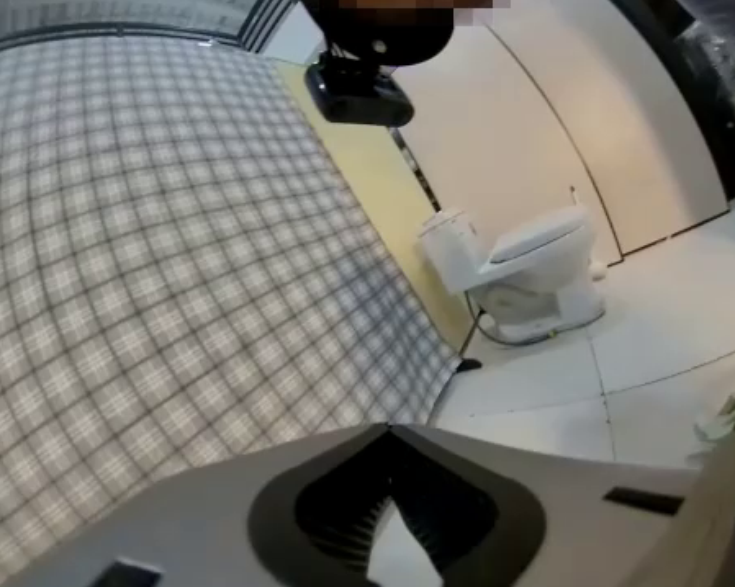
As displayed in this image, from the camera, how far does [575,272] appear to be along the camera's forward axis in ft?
2.479

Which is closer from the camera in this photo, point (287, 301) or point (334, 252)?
point (287, 301)

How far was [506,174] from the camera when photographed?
1.246 metres

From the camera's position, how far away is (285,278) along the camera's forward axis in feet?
2.011

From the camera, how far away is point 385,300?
857 millimetres

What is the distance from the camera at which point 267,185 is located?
2.210ft

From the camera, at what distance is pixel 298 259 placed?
0.662m

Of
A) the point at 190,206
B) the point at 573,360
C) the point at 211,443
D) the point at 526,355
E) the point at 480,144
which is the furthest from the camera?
the point at 480,144

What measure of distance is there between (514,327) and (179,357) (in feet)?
3.837

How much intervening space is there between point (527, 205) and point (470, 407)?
1165 millimetres

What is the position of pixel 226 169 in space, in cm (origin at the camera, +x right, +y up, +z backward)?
(-38.2, 34.1, -59.2)

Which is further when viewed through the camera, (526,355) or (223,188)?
(526,355)

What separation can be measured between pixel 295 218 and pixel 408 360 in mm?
587

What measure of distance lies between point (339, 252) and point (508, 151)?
118.9cm

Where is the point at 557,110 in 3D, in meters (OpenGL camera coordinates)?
(0.988, 0.996, -0.947)

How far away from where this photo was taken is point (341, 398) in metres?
0.594

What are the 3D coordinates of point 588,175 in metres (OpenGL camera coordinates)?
(1.159, 0.649, -0.978)

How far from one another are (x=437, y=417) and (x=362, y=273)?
59.7cm

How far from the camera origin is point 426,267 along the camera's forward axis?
1149 millimetres

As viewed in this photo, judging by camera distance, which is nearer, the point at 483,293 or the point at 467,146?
the point at 483,293

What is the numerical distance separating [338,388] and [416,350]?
1.249ft

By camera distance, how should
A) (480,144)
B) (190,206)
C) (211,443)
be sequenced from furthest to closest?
(480,144) → (190,206) → (211,443)

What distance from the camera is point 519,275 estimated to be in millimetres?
874
